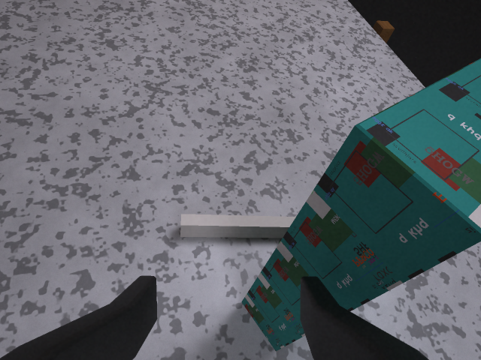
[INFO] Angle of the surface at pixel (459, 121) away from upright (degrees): 90
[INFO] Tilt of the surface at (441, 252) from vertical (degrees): 0
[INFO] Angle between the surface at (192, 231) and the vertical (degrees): 0
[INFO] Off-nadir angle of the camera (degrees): 37
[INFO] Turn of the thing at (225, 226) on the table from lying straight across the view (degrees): 4
